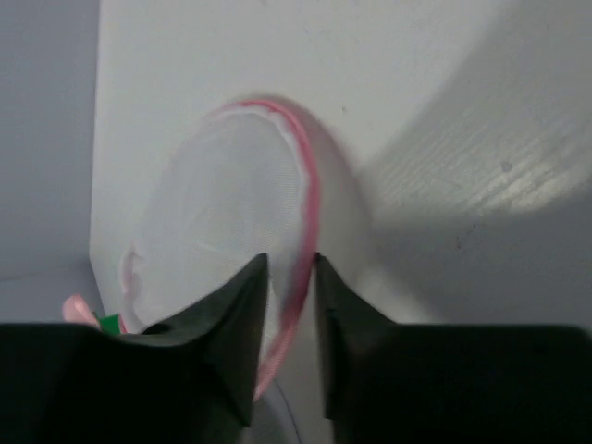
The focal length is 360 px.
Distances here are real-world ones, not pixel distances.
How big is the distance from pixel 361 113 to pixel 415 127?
26mm

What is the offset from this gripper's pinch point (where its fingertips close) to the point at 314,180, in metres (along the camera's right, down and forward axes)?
(0.010, -0.036, 0.010)

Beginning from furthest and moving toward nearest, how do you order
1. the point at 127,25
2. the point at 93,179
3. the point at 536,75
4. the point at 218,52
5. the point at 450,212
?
1. the point at 93,179
2. the point at 127,25
3. the point at 218,52
4. the point at 450,212
5. the point at 536,75

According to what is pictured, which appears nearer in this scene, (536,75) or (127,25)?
(536,75)

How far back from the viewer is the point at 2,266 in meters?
0.744

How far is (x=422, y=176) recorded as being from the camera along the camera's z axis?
126mm

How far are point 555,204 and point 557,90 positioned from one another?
0.029m

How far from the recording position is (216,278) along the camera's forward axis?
19.6 cm

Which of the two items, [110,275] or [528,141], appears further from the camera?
[110,275]

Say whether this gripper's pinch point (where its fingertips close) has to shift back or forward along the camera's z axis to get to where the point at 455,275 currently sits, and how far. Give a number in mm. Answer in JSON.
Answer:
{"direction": "back", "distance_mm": 27}

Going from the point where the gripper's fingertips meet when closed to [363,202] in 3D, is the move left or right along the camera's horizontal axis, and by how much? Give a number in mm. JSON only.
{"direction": "right", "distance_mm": 30}

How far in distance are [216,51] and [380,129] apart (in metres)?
0.140

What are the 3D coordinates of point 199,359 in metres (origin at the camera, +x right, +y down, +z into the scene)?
(-0.016, 0.022, 0.056)

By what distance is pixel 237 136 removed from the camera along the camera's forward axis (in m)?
0.193

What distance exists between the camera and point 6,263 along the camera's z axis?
0.742 m

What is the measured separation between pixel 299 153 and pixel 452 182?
69mm

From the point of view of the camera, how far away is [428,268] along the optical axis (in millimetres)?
130

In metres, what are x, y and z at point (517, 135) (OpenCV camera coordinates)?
(0.060, -0.024, 0.100)

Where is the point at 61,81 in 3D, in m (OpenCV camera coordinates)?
(-0.321, -0.183, 0.477)

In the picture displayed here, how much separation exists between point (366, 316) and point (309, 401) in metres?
0.145

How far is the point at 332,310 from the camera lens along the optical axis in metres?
0.089

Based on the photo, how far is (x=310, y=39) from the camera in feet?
0.520

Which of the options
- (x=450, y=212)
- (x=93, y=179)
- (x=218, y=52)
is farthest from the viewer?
(x=93, y=179)

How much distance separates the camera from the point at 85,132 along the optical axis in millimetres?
561

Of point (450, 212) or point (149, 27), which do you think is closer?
point (450, 212)

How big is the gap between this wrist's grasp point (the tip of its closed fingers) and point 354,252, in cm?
2.9

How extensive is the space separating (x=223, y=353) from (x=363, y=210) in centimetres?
9.5
